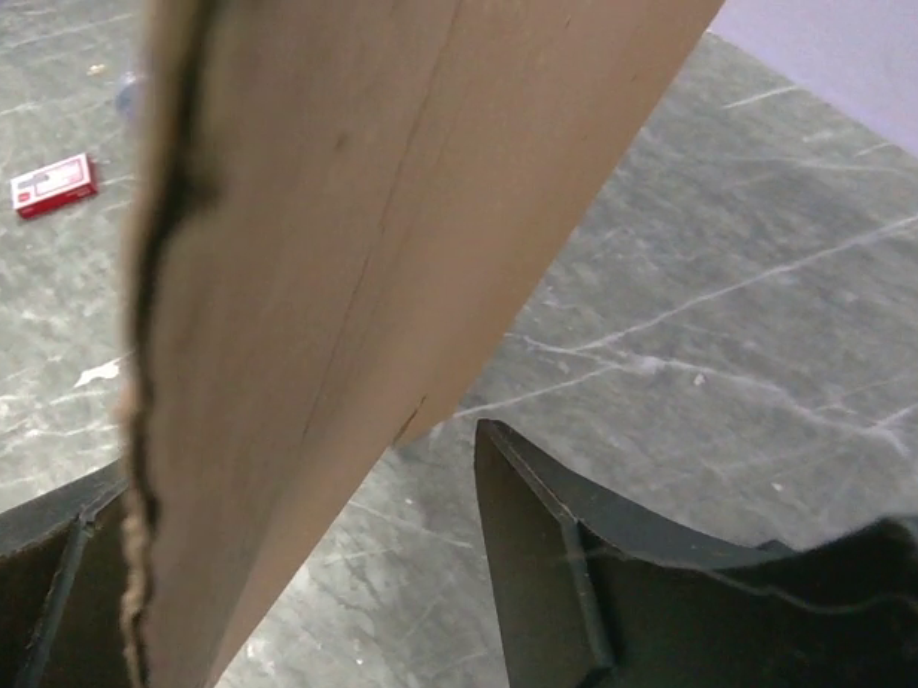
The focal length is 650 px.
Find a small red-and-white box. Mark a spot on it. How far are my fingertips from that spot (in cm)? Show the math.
Where the fingertips would meet: pixel (342, 436), depth ≈ 14.9 cm
Small red-and-white box: pixel (55, 185), depth ≈ 54.9 cm
Ahead = object depth - fingertip depth = 54.9 - 14.9 = 40.0 cm
Right of the fingertips ≈ -26.1 cm
Down from the fingertips ≈ -16.3 cm
Total distance = √(ahead² + right² + down²) = √(40.0² + (-26.1)² + (-16.3)²) = 50.5 cm
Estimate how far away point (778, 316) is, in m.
0.429
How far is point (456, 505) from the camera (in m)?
0.398
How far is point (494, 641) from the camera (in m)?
0.361
